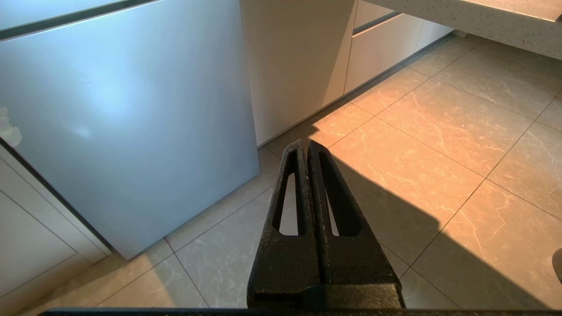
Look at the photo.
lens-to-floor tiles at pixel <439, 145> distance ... 53.4 in.
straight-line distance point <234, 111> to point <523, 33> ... 29.2 in.
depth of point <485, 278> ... 37.2 in.
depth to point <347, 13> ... 46.6 in.
